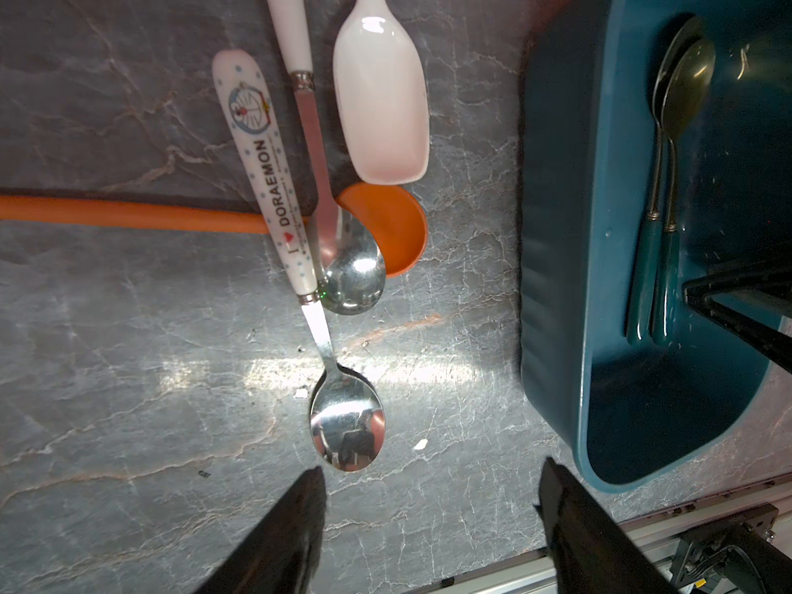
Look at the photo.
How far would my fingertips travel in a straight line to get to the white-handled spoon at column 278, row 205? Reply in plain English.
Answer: Distance from the fingertips to the white-handled spoon at column 278, row 205: 10.4 cm.
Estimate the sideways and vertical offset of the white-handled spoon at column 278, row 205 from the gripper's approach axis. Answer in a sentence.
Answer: Move the gripper 5.8 cm to the left and 6.0 cm up.
